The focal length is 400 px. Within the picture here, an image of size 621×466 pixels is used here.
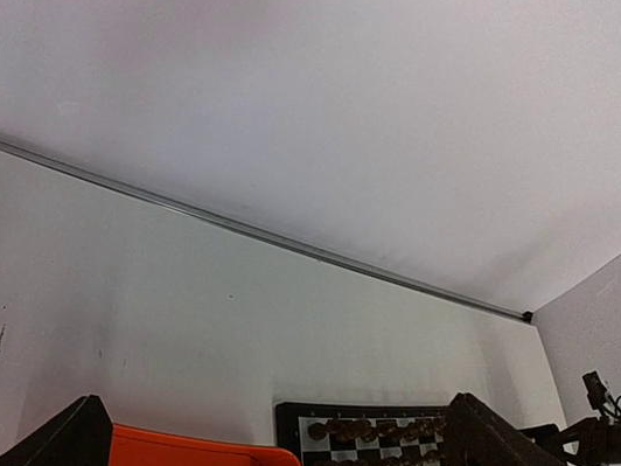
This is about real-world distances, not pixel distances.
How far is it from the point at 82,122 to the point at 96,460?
0.351m

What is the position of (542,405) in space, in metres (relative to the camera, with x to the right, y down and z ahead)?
(0.456, 0.334, 0.637)

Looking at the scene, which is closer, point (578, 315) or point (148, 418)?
point (148, 418)

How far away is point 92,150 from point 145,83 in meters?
0.103

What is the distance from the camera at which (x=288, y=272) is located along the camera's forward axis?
1.496 feet

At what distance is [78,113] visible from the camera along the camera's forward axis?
0.329 meters

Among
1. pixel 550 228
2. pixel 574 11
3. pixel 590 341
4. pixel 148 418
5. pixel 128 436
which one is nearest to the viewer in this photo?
pixel 128 436

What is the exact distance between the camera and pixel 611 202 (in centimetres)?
55.0

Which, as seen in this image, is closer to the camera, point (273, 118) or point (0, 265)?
point (0, 265)

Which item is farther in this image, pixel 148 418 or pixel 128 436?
pixel 148 418

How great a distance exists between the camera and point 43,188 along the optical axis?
0.322 meters

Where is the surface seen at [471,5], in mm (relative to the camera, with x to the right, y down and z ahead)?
(147, -199, 294)

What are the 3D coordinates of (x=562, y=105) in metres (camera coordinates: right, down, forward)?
(0.299, -0.145, 0.389)

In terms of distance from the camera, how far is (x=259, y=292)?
414 mm

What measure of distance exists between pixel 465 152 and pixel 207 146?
289mm

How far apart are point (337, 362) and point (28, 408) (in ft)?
1.011

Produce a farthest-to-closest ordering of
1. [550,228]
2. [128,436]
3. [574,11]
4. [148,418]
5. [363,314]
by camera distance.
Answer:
[550,228] > [363,314] > [574,11] > [148,418] > [128,436]

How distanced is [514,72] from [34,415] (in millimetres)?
522

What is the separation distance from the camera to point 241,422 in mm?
315

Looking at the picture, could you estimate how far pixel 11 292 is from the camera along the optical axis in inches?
9.98

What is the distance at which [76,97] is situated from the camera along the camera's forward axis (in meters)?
0.314

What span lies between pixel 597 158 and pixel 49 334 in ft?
2.212

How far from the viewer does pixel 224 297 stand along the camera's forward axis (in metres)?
0.384
